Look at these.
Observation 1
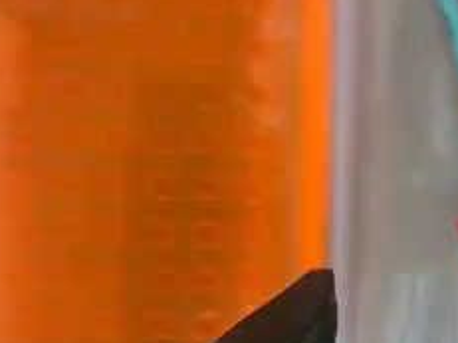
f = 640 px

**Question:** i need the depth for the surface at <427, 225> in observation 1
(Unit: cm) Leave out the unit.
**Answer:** 24

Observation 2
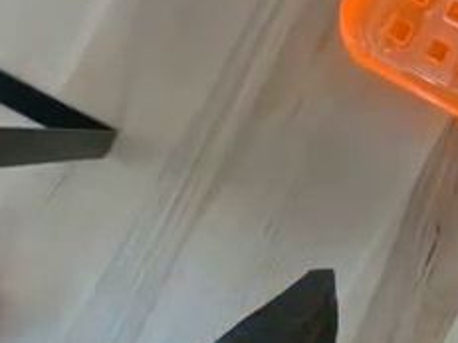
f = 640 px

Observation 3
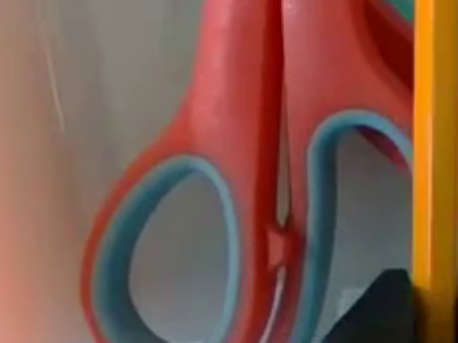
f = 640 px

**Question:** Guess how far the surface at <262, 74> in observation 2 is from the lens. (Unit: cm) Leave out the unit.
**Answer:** 26

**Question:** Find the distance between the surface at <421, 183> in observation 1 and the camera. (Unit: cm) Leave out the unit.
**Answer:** 24

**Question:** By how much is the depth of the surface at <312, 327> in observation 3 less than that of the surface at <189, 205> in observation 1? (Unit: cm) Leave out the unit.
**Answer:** 14

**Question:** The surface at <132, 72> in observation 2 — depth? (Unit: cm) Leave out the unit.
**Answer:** 27

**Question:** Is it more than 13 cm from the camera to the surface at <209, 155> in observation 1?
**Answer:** Yep

